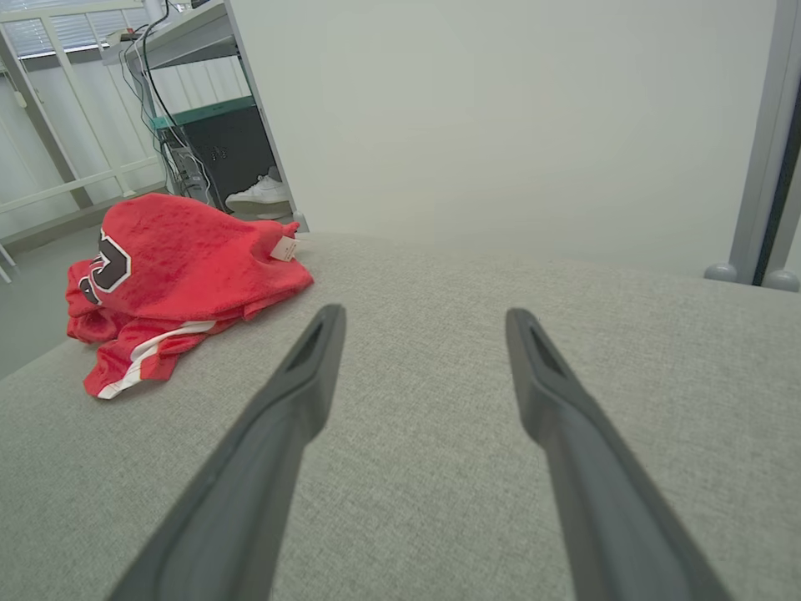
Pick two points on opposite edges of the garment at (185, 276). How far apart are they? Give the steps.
Real span ≈ 19.1 cm
Edge pixels: (69, 316), (275, 246)
Apparent span = √((275 − 69)² + (316 − 246)²) = 218 px
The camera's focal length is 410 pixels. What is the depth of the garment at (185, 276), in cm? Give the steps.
Distance = focal length × real span ÷ apparent span = 410 × 19.1 ÷ 218 = 35.9 cm
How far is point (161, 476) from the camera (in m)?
0.235
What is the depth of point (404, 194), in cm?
83.6
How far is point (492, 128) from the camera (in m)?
0.652
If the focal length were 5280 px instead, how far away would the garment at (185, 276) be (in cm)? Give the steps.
Distance = focal length × real span ÷ apparent span = 5280 × 19.1 ÷ 218 = 462.6 cm
